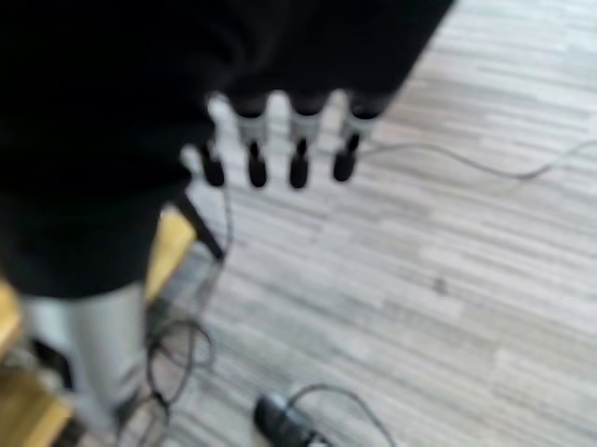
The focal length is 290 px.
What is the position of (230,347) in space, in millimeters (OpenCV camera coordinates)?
(-111, 226, 603)

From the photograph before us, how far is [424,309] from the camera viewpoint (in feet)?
1.965

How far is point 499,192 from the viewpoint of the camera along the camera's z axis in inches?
28.18

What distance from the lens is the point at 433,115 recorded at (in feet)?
2.838

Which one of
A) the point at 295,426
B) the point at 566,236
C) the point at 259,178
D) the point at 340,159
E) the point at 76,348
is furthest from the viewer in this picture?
the point at 566,236

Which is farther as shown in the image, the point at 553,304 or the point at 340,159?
the point at 553,304

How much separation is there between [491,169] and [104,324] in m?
0.906

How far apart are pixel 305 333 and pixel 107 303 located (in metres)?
0.566

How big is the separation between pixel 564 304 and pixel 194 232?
74.2 cm

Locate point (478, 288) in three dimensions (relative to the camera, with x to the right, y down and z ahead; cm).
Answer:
(40.0, 10.5, 60.9)

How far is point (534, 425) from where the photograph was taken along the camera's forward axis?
1.594 ft

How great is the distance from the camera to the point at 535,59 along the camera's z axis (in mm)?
951

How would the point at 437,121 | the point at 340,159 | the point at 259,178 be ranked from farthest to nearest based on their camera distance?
the point at 437,121 → the point at 259,178 → the point at 340,159

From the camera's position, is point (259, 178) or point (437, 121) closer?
point (259, 178)

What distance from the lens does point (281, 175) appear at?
0.810m

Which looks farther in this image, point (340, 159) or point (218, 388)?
point (218, 388)

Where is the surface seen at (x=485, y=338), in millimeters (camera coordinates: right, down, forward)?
(380, 192, 560)

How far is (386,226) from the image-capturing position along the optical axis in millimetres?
701

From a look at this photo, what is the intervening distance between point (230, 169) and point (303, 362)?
549 millimetres

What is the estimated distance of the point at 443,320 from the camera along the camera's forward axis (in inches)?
23.00

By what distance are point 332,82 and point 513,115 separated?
3.362 ft

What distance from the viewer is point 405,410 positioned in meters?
0.517

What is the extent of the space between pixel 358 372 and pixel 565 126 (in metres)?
0.878
